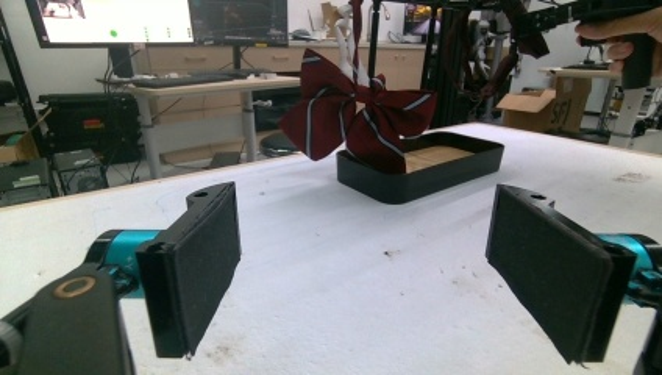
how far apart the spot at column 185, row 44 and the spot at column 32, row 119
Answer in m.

1.34

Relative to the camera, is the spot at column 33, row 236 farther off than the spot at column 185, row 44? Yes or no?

no

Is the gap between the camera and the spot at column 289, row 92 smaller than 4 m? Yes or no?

yes

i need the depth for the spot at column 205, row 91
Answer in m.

1.34

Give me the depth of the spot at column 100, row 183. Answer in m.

1.41

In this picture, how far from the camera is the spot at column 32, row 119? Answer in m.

2.14

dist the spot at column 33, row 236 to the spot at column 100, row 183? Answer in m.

1.36

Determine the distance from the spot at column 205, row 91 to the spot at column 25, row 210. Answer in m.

1.13

